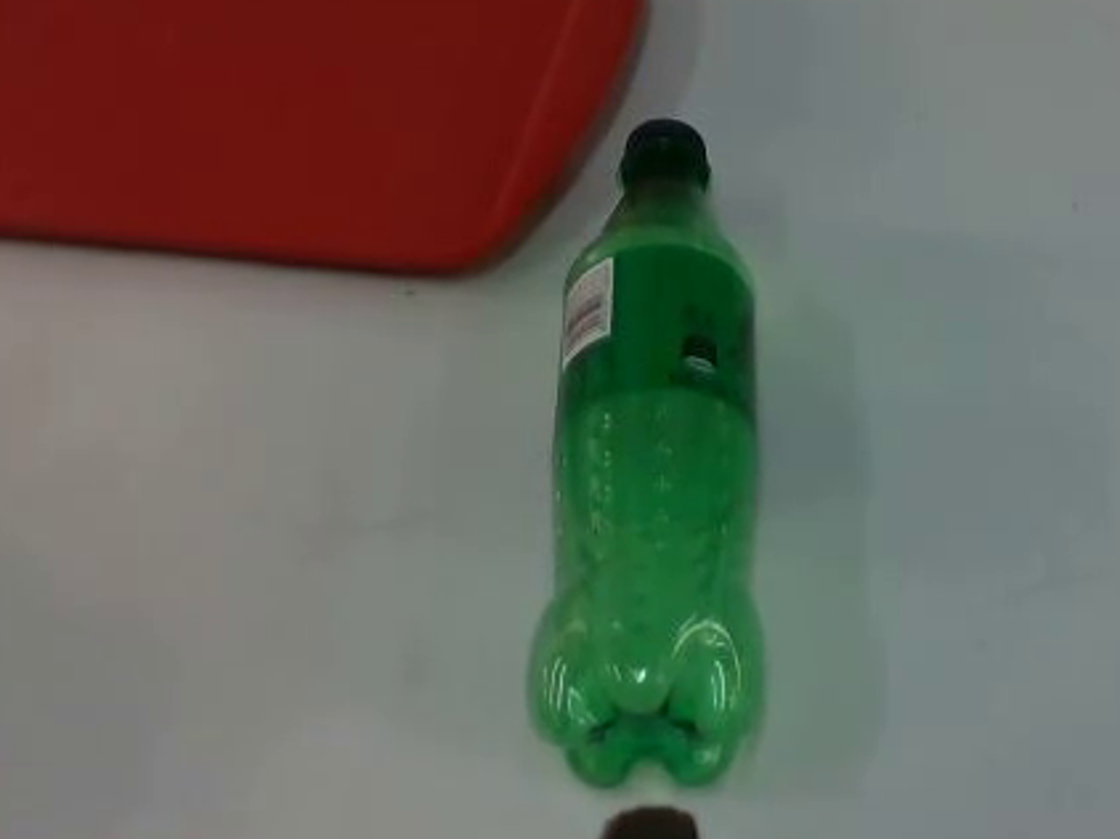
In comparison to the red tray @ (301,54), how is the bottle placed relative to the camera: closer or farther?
closer
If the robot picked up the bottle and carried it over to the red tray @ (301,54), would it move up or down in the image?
up
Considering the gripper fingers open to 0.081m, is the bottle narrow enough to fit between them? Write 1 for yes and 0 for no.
1
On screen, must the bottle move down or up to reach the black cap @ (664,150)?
up
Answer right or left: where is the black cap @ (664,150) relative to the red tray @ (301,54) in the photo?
right
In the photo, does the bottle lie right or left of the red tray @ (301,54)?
right
